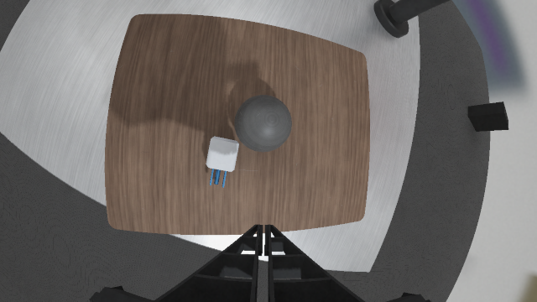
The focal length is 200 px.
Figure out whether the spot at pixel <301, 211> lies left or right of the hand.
right
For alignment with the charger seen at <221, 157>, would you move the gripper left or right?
left
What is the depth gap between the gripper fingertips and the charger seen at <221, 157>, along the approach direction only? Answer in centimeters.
7.0 centimeters
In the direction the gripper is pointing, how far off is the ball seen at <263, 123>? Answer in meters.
0.059 meters
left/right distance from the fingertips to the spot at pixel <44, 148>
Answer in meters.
0.278 meters to the left
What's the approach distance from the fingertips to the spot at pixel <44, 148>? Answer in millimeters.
31 millimeters
